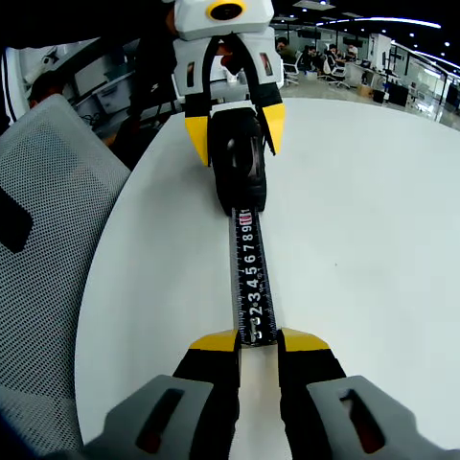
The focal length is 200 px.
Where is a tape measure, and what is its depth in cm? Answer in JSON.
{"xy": [251, 282], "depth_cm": 13.2}
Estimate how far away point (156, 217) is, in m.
0.201
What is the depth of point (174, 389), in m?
0.052
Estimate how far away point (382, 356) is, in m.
0.103
